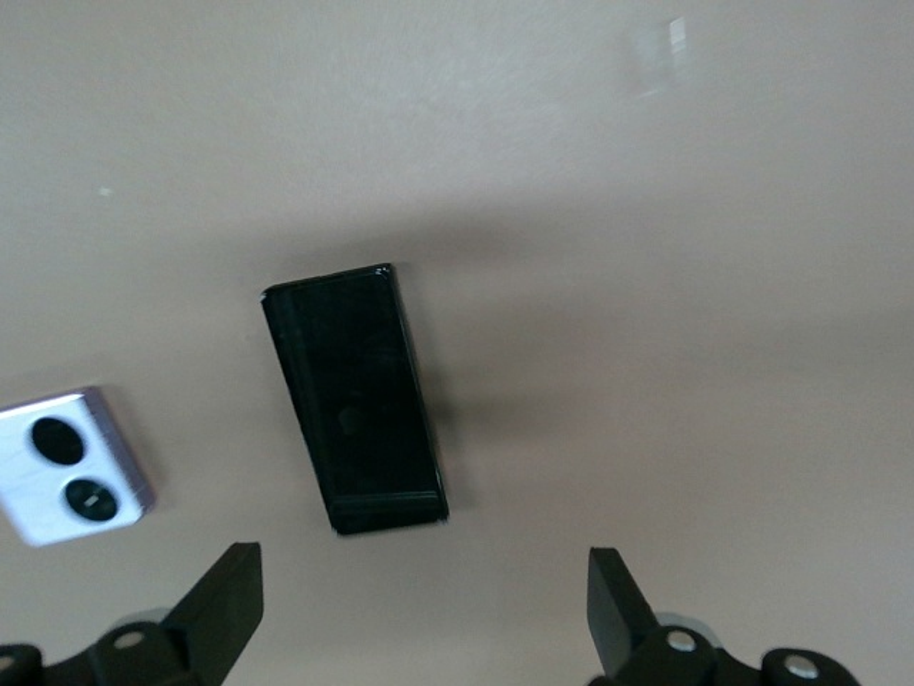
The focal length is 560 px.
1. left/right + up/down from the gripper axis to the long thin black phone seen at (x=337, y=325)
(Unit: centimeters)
5.6 centimeters left; 6.4 centimeters up
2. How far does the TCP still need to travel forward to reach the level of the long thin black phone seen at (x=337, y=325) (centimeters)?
13.6 centimeters
